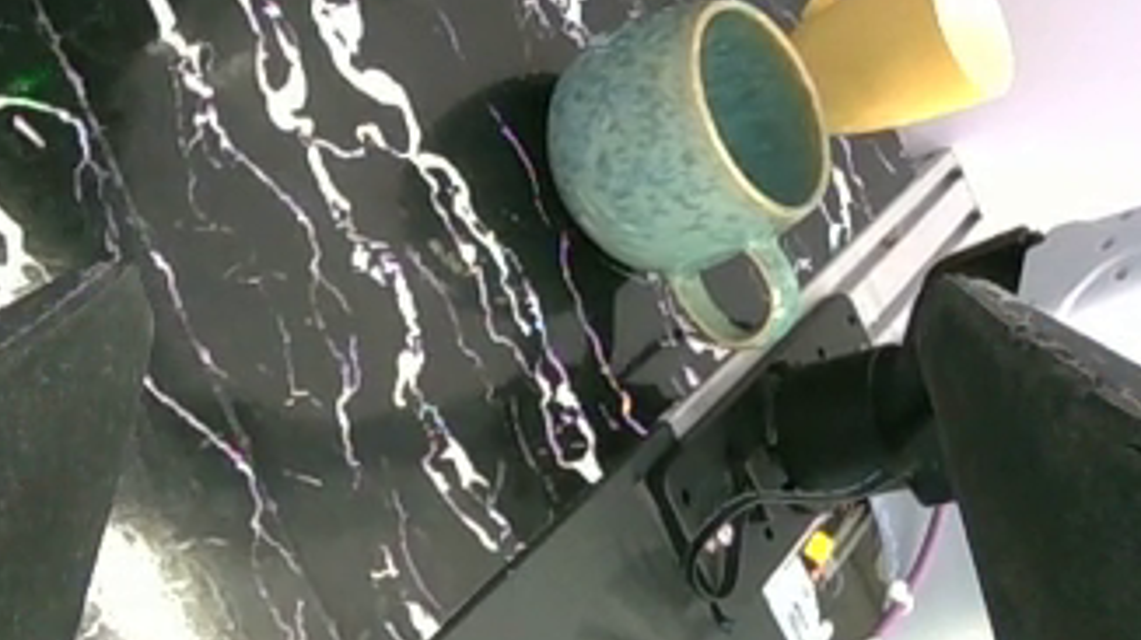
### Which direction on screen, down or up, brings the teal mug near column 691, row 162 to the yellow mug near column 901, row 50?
Up.

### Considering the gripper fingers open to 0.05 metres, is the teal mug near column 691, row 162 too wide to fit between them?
Yes.

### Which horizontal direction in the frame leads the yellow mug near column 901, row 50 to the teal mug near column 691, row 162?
Left.

